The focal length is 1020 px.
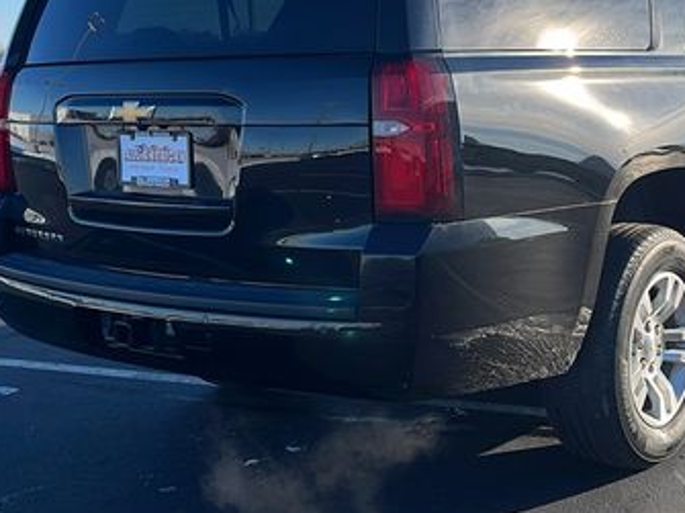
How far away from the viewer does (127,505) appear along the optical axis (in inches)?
144

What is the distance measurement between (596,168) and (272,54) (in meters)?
1.09

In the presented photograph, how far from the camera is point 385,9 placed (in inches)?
113

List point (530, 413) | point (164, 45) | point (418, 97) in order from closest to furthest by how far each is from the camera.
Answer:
point (418, 97) < point (164, 45) < point (530, 413)

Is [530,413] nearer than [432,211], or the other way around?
[432,211]

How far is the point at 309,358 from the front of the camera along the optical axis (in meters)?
2.97

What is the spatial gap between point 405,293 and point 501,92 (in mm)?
673

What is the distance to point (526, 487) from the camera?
11.8 feet

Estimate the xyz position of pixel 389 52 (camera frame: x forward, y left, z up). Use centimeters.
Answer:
(284, -13, 57)

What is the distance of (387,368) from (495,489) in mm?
946

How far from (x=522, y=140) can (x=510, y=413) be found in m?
1.71

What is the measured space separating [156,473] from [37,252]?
0.91 meters

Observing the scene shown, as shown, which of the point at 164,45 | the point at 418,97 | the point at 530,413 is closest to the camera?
the point at 418,97

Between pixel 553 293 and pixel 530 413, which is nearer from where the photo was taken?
pixel 553 293

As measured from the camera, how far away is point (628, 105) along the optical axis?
11.2 feet

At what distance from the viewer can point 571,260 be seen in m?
3.19

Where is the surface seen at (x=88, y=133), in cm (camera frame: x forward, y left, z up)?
(350, 84, 41)

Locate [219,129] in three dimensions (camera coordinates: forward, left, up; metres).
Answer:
(3.10, 0.37, 0.38)

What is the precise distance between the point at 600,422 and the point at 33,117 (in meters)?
2.23

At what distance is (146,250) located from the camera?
11.0 ft

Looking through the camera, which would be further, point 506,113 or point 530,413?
point 530,413

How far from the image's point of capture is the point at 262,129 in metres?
3.01

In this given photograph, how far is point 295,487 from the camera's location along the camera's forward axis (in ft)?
12.2
